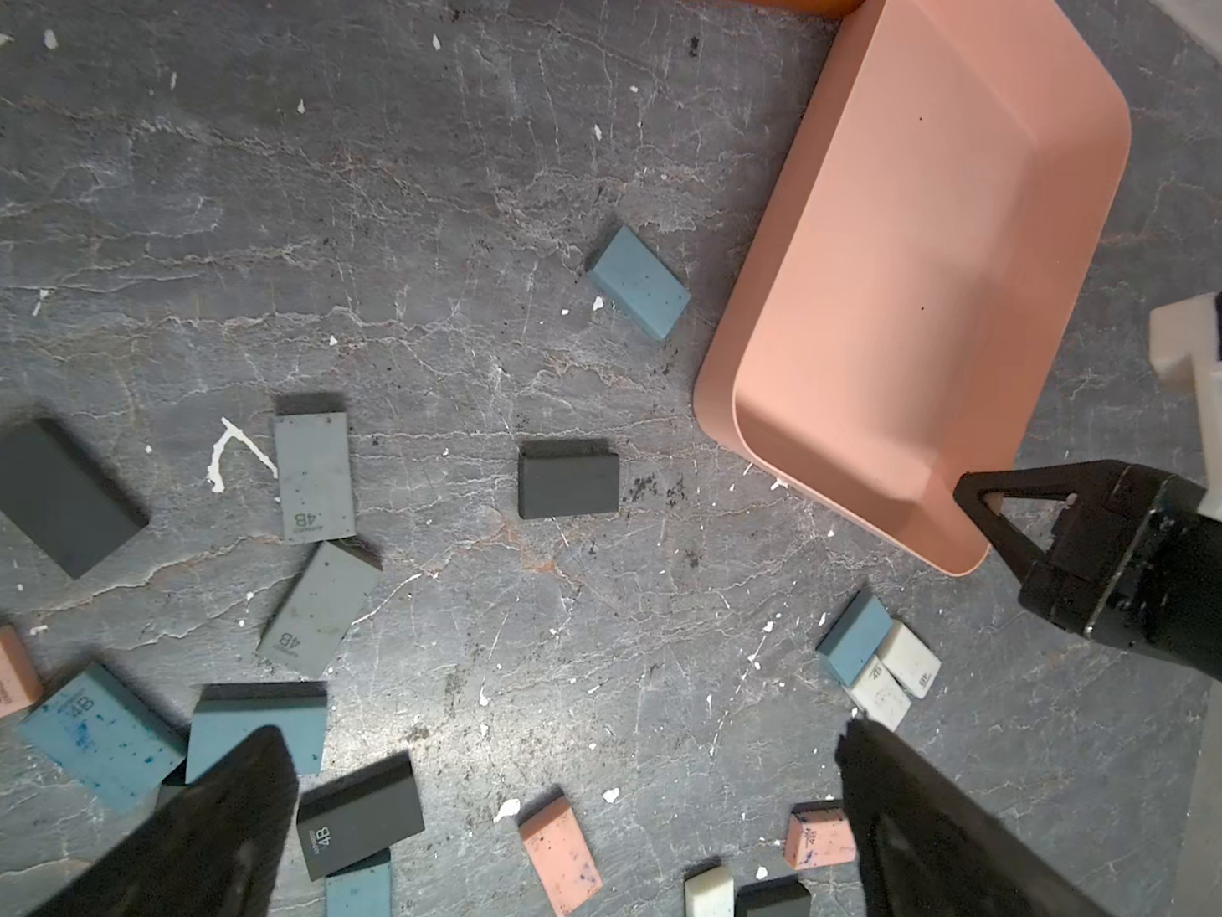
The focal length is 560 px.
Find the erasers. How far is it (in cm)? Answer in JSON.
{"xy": [567, 491], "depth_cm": 23.9}
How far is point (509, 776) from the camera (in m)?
0.249
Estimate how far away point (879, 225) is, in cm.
29.8
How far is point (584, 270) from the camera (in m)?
0.245
